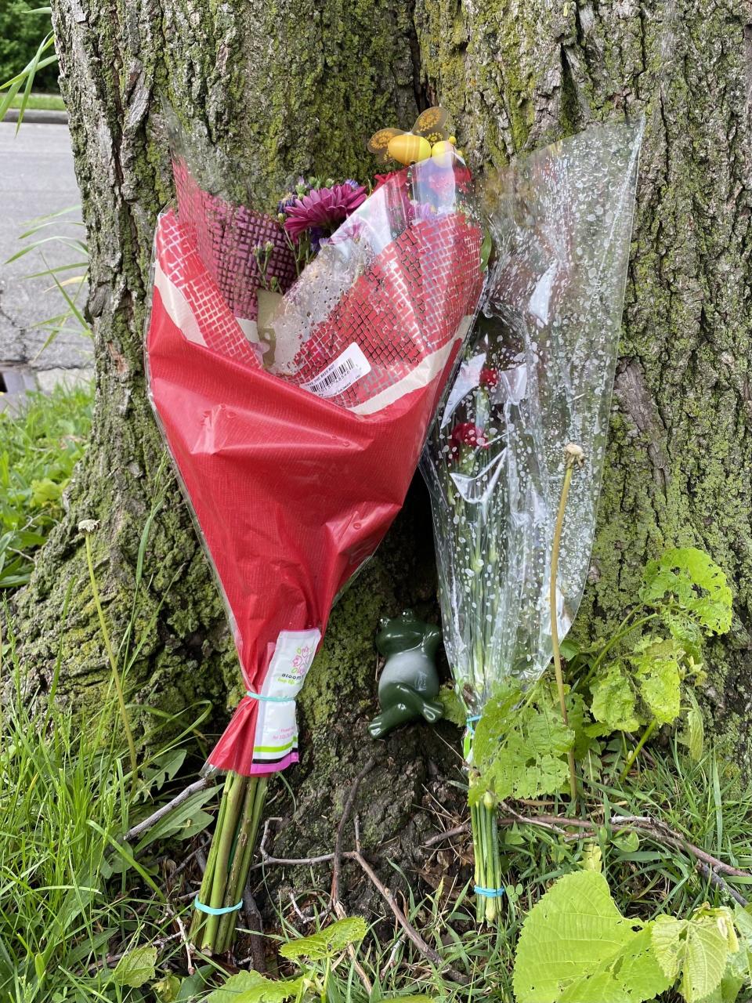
Depth to the green stem bundle located at (229, 862), please.
About 0.779 m.
Tell me the distance from the viewpoint to the yellow and black bee ornament.
Close to 0.770 m.
Let's figure out how wide the green frog figurine is.
It measures about 0.041 m.
The clear cellophane wrapped bouquet located at (529, 430): how wide?
About 0.114 m across.
